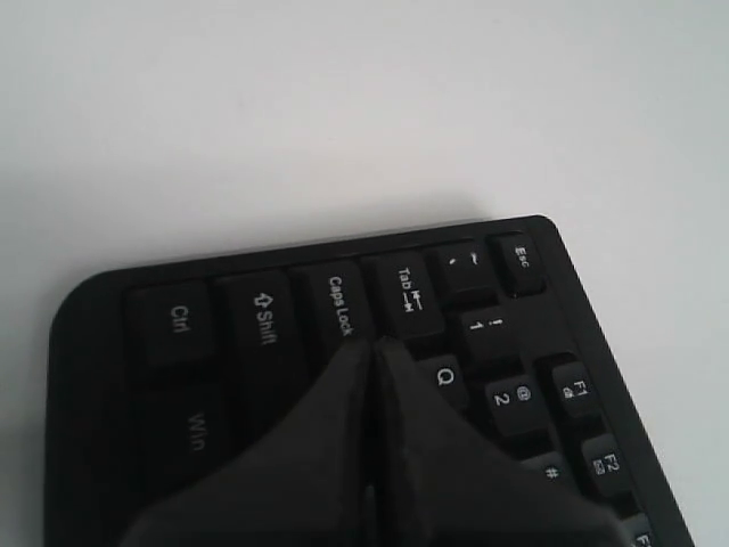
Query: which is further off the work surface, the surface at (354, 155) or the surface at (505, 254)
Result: the surface at (505, 254)
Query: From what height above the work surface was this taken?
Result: 5.7 inches
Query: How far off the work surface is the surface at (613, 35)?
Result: 0.0 inches
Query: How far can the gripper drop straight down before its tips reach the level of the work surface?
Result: 1.1 inches
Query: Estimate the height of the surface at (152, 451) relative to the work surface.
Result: 0.7 inches
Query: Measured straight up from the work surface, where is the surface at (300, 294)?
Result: 0.7 inches
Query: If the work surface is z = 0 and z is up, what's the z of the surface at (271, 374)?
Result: 0.7 inches
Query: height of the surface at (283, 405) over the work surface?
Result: 0.7 inches
